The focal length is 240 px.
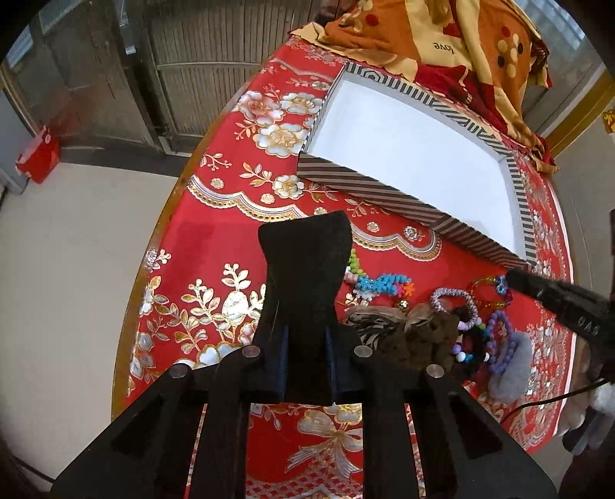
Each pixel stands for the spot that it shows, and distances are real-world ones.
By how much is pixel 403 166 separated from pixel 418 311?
0.547 ft

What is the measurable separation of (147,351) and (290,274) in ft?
0.48

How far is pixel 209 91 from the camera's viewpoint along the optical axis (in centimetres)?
76.2

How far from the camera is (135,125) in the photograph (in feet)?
2.78

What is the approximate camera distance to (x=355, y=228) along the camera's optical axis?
0.21 meters

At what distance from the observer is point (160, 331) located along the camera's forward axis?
0.510ft

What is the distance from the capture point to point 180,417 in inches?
1.87

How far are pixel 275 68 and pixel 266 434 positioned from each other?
438mm

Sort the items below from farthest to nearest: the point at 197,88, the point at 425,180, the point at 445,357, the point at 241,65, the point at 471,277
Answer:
the point at 197,88 → the point at 241,65 → the point at 425,180 → the point at 471,277 → the point at 445,357

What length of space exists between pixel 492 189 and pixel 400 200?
0.721ft

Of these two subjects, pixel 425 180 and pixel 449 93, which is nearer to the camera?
pixel 425 180

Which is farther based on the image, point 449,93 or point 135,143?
point 135,143

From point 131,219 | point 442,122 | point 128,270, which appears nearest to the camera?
point 442,122

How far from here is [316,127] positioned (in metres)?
0.23

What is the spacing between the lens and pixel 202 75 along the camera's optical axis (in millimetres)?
678

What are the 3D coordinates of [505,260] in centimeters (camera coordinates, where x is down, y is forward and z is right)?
(1.1, 21.1, 24.5)

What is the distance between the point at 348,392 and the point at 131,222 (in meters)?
1.32

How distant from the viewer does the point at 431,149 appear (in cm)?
26.9

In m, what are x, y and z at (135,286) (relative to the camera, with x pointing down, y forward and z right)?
(0.030, 0.166, -0.146)

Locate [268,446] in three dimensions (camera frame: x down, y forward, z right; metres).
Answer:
(0.160, 0.143, -0.029)

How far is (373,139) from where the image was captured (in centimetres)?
25.5

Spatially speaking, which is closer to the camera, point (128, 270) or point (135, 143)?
point (128, 270)

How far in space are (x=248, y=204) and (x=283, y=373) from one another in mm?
166
